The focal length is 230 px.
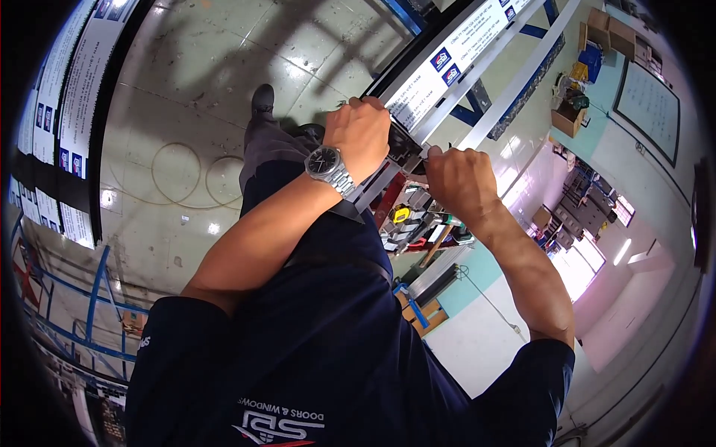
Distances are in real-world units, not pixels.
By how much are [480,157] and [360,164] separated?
15.6cm

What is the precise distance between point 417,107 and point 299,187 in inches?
9.93

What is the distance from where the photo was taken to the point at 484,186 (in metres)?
0.248

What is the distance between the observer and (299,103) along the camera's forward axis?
1013mm

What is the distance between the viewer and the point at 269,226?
229mm

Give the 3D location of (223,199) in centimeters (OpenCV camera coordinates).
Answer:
(-80.5, -9.6, 116.3)

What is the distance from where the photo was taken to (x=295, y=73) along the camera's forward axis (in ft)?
2.935

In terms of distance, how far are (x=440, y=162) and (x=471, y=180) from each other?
0.146 feet

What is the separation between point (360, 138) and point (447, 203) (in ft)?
0.439

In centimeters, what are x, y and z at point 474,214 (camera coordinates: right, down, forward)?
(13.4, -0.1, 24.7)

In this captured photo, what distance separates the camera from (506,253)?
0.774 ft

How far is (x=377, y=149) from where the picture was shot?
0.268 metres

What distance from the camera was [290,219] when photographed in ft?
0.782

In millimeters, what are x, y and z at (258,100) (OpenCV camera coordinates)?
(-473, -534, 884)

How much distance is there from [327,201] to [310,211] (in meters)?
0.022

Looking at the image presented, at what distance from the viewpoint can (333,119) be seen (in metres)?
0.258

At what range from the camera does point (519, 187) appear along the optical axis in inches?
150.09
